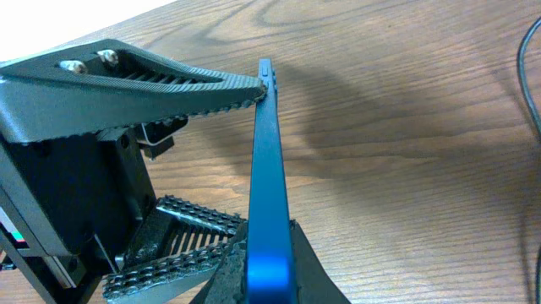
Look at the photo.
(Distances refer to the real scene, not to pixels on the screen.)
The point at (73, 217) and the point at (337, 24) are 13.5 in apart.
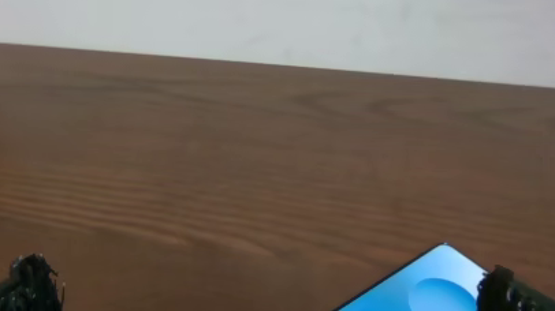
The point at (490, 292) and the point at (123, 257) are 11.0 in apart.
